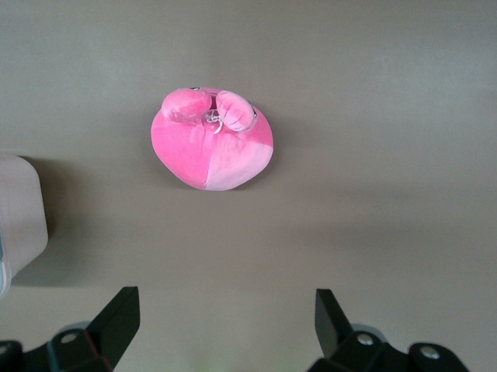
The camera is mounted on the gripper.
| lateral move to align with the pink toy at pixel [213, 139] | Left by 3.4cm |
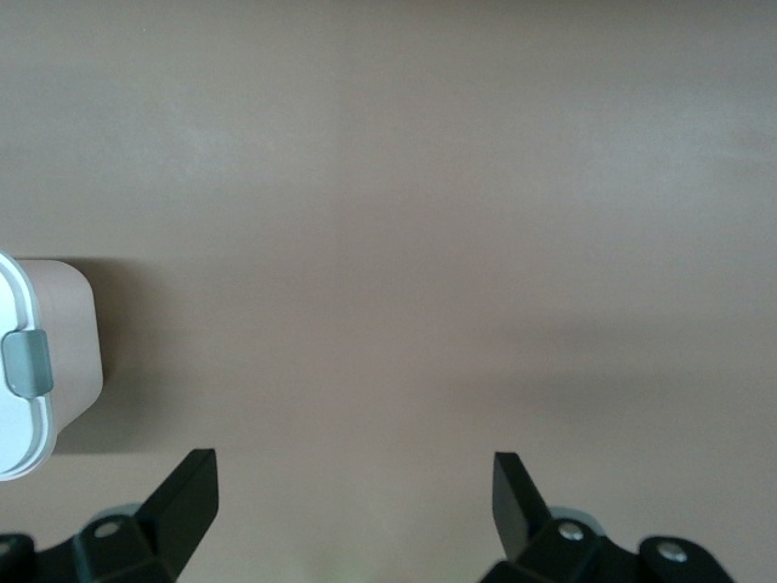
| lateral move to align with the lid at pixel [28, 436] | Left by 33.7cm |
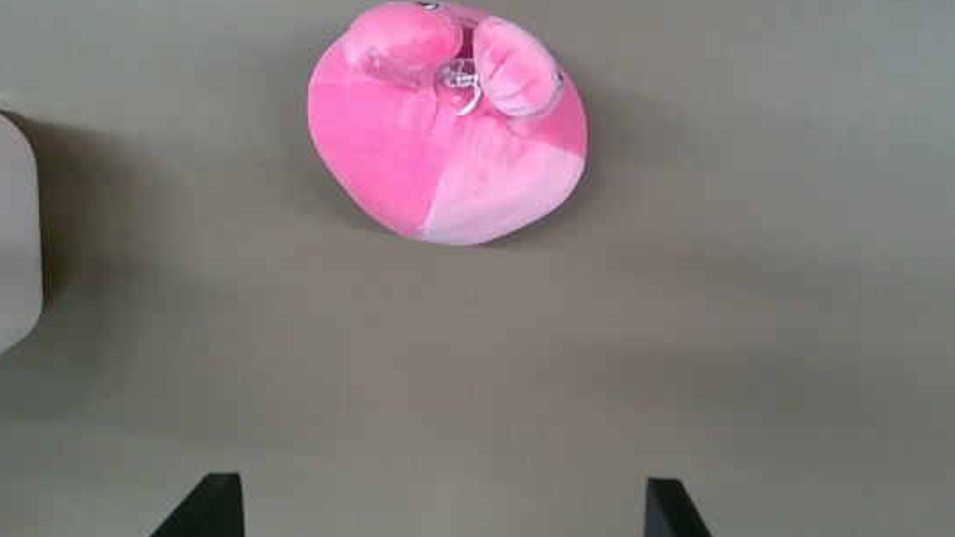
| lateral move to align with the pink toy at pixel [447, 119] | Left by 1.4cm |
